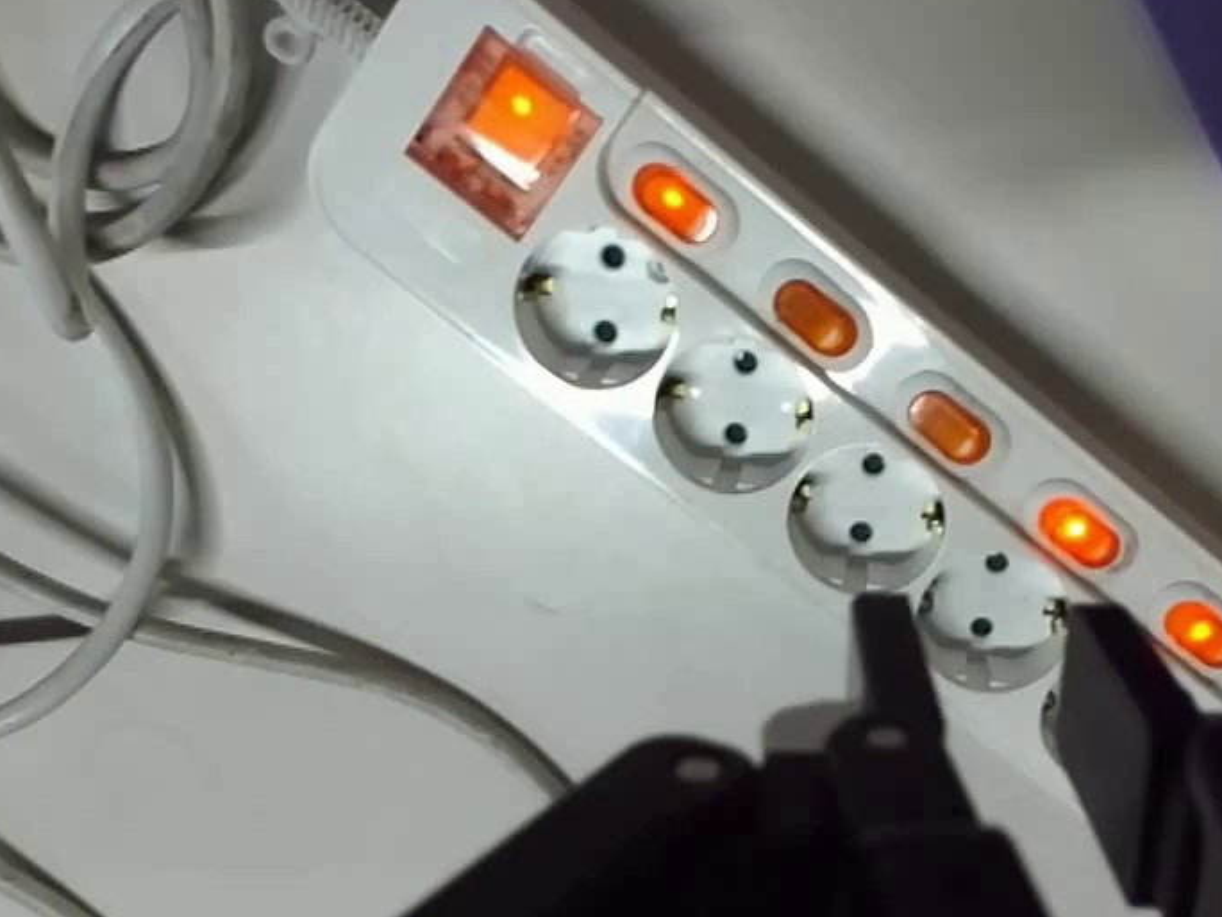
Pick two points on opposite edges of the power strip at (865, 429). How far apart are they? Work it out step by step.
Real size ≈ 7.2 cm
Endpoints: (760, 559), (943, 334)
Size in pixels = √((943 - 760)² + (559 - 334)²) = 290 px
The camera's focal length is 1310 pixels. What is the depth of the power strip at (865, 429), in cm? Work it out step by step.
Depth = focal length × real size / size in pixels = 1310 × 7.2 / 290 = 32.5 cm
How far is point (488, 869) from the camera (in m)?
0.10
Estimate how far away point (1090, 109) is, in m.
0.32
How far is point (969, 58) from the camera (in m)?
0.32
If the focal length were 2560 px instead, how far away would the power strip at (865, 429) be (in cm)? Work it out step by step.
Depth = focal length × real size / size in pixels = 2560 × 7.2 / 290 = 63.6 cm
